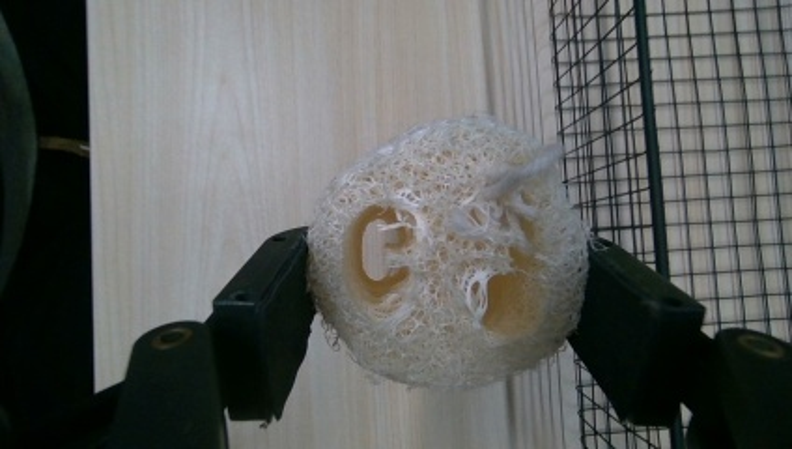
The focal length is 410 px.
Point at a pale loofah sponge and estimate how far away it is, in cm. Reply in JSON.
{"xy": [449, 234], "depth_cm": 7.4}
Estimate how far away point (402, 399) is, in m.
0.208
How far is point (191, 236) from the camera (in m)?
0.207
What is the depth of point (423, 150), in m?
0.074
